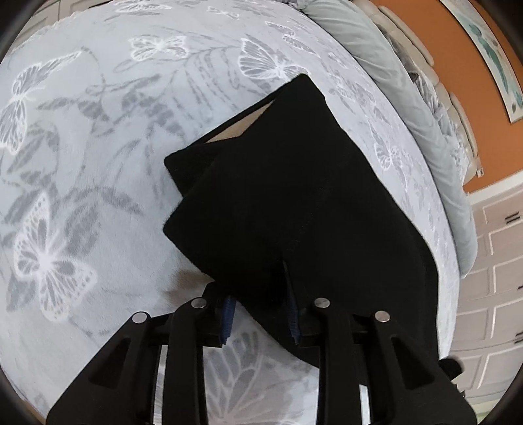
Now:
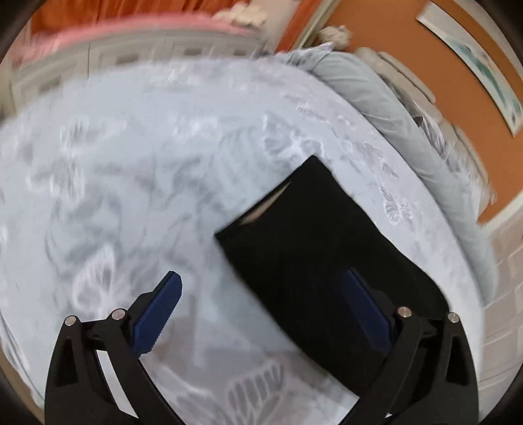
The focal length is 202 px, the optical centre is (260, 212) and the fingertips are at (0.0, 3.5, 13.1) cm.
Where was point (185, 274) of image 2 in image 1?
[129, 215]
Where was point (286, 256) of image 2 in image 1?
[262, 189]
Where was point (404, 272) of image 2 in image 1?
[396, 223]
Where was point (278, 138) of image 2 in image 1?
[258, 59]
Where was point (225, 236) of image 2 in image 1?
[179, 159]
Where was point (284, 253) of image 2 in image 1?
[260, 185]
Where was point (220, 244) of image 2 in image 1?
[171, 171]
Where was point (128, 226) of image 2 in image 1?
[65, 164]
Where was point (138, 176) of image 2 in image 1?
[82, 102]
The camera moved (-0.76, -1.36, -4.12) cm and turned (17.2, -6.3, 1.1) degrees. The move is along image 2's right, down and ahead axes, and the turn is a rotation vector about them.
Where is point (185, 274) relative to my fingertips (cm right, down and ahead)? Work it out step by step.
Match in image 1: (129, 215)
Lens distortion: too large to triangulate
Estimated depth ~ 14.3 cm
Right of the camera ~ -5.8 cm
Down from the camera ~ 4.8 cm
Offset = (right, down, depth) - fingertips = (-5.8, 4.8, 14.3) - (0.0, 3.5, 13.1) = (-5.8, 1.3, 1.2) cm
Would closing now pinch that exact spot? no
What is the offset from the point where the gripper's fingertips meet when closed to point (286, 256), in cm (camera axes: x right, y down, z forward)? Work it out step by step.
Match in image 1: (262, 189)
Lens distortion: small
Without the rotation = (262, 189) rotated by (-17.2, 6.3, -1.1) degrees = (285, 250)
Shift in y = 250 - 256 = -6 px, too small to triangulate
Estimated depth ~ 18.7 cm
Right of the camera = (x - centre x) * depth / focal length = (286 - 260) * 18.7 / 202 = 2.4 cm
Down from the camera = (y - centre y) * depth / focal length = (256 - 212) * 18.7 / 202 = 4.1 cm
Offset = (right, down, depth) - fingertips = (2.4, 4.1, 18.7) - (0.0, 3.5, 13.1) = (2.4, 0.6, 5.6) cm
Would closing now pinch that exact spot? no
